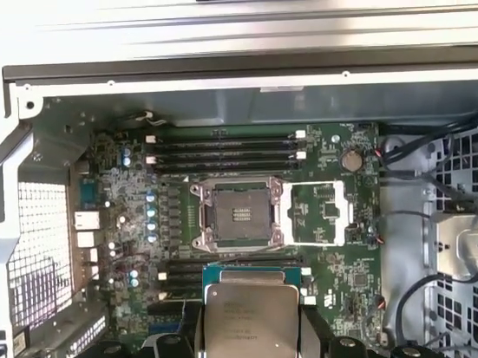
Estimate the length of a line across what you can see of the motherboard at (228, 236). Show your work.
Real span ≈ 28.0 cm
Endpoints: (105, 238), (377, 234)
Apparent span = √((377 - 105)² + (238 - 234)²) = 272 px
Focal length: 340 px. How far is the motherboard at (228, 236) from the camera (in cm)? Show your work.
Depth = focal length × real span / apparent span = 340 × 28.0 / 272 = 35.0 cm
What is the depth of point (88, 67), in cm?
19.9
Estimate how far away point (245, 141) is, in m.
0.349
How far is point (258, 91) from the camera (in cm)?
24.5
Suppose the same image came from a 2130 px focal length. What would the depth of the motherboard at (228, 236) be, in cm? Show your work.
Depth = focal length × real span / apparent span = 2130 × 28.0 / 272 = 219.3 cm
